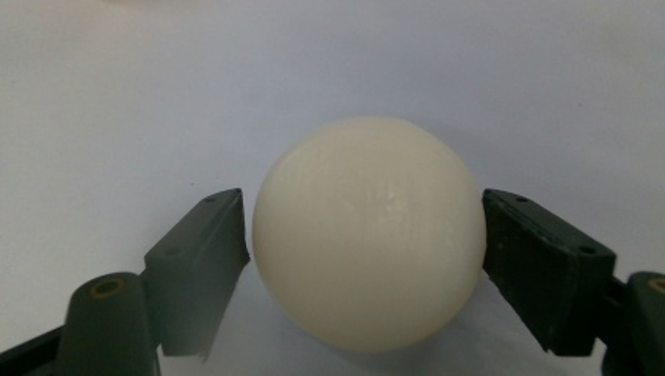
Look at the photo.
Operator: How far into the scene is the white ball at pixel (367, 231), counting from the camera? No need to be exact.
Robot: Close to 7 centimeters.
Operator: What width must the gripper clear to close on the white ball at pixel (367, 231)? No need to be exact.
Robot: 6 centimeters
